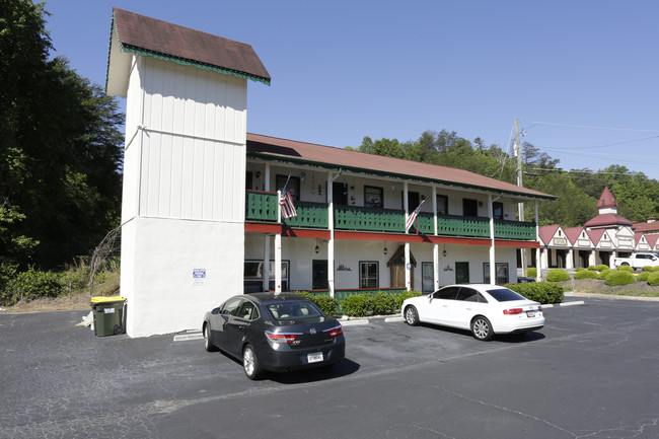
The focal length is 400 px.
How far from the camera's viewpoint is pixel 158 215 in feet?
40.6

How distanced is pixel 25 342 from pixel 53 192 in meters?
18.7

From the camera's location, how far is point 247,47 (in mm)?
15344

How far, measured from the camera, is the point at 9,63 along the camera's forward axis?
73.2ft

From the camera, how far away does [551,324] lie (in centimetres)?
1455

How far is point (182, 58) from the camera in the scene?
1283cm

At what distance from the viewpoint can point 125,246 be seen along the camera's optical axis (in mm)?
13906

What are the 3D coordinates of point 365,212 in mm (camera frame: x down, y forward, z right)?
(-308, 17328, 1564)

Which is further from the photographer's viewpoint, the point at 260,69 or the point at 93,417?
the point at 260,69

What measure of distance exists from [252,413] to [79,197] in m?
28.9

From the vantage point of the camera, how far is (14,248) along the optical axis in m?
20.9

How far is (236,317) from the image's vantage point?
8.58 meters

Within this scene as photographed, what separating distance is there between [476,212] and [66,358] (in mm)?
20844

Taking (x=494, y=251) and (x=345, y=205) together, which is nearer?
(x=345, y=205)

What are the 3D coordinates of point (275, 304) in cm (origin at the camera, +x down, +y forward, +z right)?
(175, 819, -111)

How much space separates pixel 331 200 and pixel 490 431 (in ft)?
39.0

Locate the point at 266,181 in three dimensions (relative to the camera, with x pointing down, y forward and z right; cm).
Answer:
(-140, 1487, -236)

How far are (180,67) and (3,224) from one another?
1551 centimetres

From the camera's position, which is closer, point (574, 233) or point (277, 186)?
point (277, 186)

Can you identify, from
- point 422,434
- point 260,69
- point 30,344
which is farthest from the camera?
point 260,69

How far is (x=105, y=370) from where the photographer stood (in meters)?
8.42

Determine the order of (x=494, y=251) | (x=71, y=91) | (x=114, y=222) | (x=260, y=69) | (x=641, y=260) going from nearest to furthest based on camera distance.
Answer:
(x=260, y=69), (x=494, y=251), (x=71, y=91), (x=114, y=222), (x=641, y=260)

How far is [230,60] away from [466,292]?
11124mm
